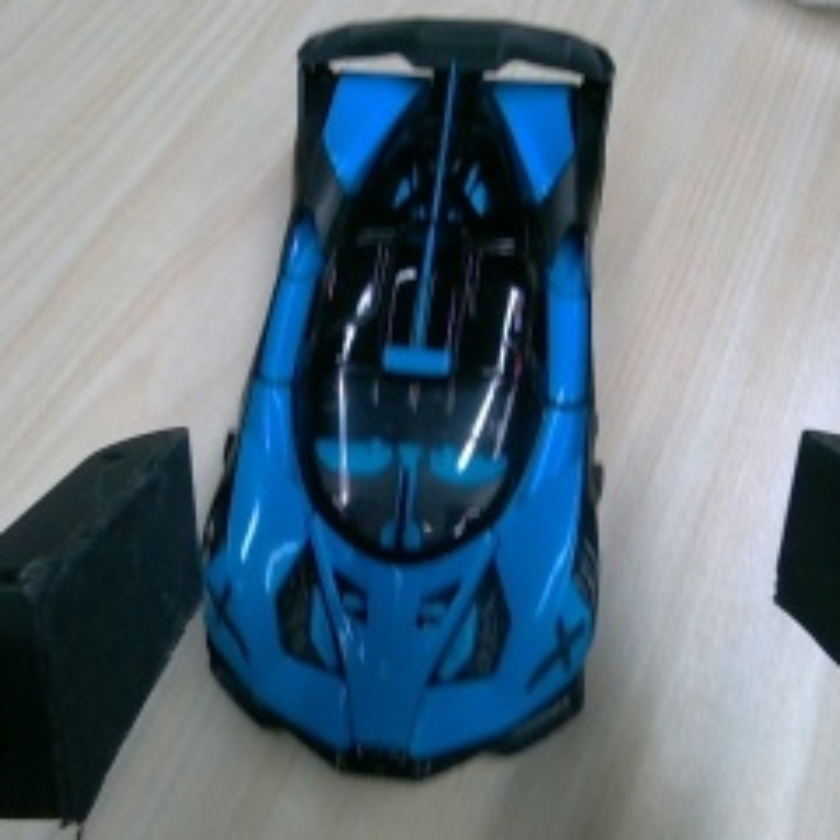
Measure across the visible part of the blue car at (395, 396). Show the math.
Real size ≈ 6.3 cm
Edges: (247, 392), (594, 403)
Size in the image = √((594 - 247)² + (403 - 392)²) = 347 px
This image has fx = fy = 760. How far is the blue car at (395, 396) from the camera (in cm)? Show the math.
Distance = focal length · real size / size in the image = 760 · 6.3 / 347 = 13.8 cm
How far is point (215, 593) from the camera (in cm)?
12.6
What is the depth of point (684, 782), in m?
0.131
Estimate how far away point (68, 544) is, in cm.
6.8
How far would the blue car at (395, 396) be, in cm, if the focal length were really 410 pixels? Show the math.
Distance = focal length · real size / size in the image = 410 · 6.3 / 347 = 7.4 cm
